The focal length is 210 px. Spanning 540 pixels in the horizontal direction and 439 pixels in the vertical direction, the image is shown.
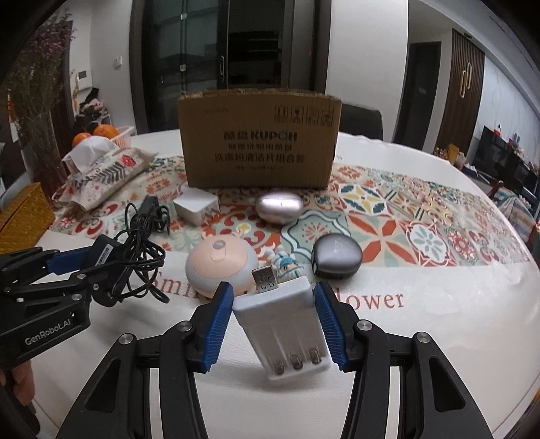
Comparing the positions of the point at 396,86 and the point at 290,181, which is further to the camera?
the point at 396,86

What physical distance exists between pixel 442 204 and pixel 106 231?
62.7 cm

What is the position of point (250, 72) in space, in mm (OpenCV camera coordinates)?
(-351, -2538, 2563)

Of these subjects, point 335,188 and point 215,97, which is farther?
point 335,188

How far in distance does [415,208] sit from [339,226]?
180mm

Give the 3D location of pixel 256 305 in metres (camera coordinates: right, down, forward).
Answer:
(-0.008, 0.037, 0.102)

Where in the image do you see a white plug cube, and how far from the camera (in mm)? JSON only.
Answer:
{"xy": [196, 205], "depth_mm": 251}

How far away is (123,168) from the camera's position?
0.32 metres

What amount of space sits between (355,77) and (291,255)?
1.48 metres

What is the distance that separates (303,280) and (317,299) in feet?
0.04

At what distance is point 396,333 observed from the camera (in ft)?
0.51

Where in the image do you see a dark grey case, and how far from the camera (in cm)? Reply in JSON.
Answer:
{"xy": [336, 256], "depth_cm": 19.3}

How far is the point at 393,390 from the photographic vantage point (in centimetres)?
11.5

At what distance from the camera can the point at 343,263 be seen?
188 millimetres

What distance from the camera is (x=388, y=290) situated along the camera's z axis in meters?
0.19

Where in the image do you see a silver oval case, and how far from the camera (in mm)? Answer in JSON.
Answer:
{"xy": [278, 209], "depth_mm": 248}

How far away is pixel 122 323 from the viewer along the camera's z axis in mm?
149

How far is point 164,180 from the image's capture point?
1.145 feet

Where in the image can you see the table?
(450,304)

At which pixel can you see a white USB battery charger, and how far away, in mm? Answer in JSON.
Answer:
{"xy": [287, 331], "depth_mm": 107}

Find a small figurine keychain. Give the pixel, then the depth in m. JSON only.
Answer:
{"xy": [285, 265], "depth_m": 0.184}

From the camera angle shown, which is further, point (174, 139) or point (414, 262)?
point (174, 139)

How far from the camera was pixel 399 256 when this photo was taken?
227 mm
